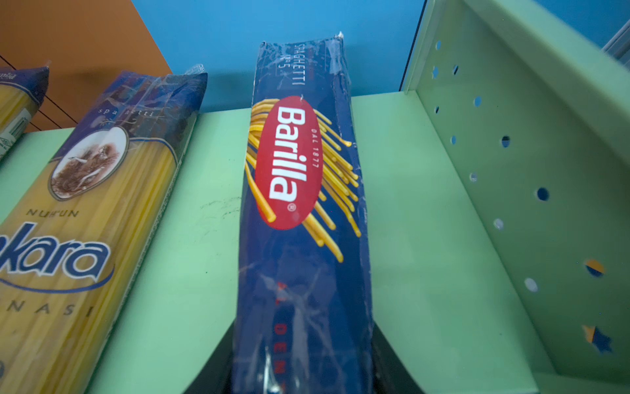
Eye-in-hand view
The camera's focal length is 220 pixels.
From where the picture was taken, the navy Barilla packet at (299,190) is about 0.082 m away.
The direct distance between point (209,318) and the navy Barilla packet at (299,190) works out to 0.089 m.
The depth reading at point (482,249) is 0.127 m.
